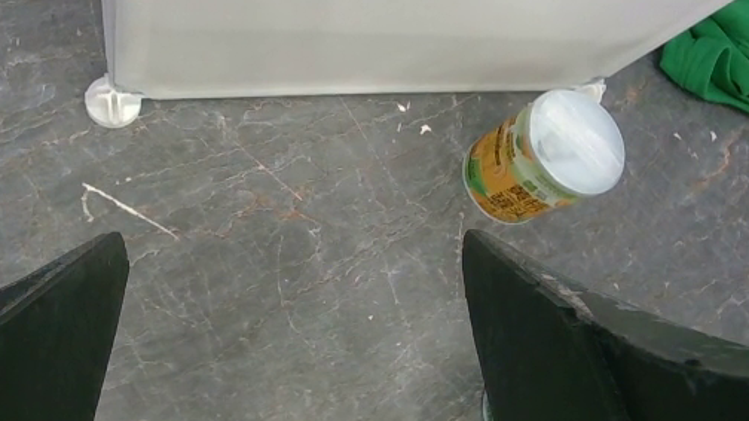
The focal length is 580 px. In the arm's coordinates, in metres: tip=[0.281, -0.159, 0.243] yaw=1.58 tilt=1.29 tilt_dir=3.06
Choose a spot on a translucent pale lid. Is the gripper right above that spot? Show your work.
Translucent pale lid: at (574, 133)
Spot straight below the gripper: (182, 340)
Error right in the picture: about 0.237 m
Error up in the picture: about 0.129 m
Picture right, in the arm's axes = (cos(yaw), sin(yaw)) = (cos(1.58), sin(1.58)) = (-0.009, 1.000)
Picture up, in the arm's axes = (-sin(yaw), cos(yaw)) = (-1.000, -0.009)
Move = error right * picture right + error up * picture up = 0.237 * (-0.009, 1.000) + 0.129 * (-1.000, -0.009) = (-0.131, 0.236) m
New position = tip + move = (0.281, -0.159) + (-0.131, 0.236) = (0.150, 0.077) m
Distance to move = sqrt((-0.131)^2 + 0.236^2) = 0.270 m
Lined up (within 0.02 m)? 0.270 >= 0.02, so no
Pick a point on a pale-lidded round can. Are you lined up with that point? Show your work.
Pale-lidded round can: at (553, 155)
Spot straight below the gripper: (182, 340)
Error right in the picture: about 0.220 m
Error up in the picture: about 0.112 m
Picture right, in the arm's axes = (cos(yaw), sin(yaw)) = (cos(1.58), sin(1.58)) = (-0.009, 1.000)
Picture up, in the arm's axes = (-sin(yaw), cos(yaw)) = (-1.000, -0.009)
Move = error right * picture right + error up * picture up = 0.220 * (-0.009, 1.000) + 0.112 * (-1.000, -0.009) = (-0.114, 0.219) m
New position = tip + move = (0.281, -0.159) + (-0.114, 0.219) = (0.167, 0.060) m
Distance to move = sqrt((-0.114)^2 + 0.219^2) = 0.247 m
Lined up (within 0.02 m)? 0.247 >= 0.02, so no
